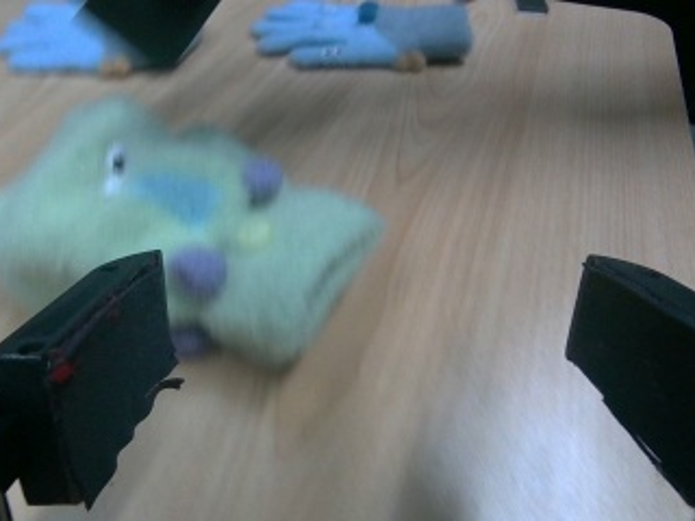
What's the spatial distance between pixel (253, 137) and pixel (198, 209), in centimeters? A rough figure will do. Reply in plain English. Measured in 3D, the distance from pixel (253, 137) to pixel (198, 209) is 10 cm.
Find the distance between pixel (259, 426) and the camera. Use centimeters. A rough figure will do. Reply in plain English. Pixel (259, 426) sits 14 cm from the camera.
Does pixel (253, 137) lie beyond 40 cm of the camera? no
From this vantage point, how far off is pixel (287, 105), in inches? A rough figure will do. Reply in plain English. The z-distance from the camera to pixel (287, 105) is 10 in.
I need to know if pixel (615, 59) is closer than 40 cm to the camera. yes
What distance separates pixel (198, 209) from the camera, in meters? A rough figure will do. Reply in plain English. Pixel (198, 209) is at a depth of 0.14 m.
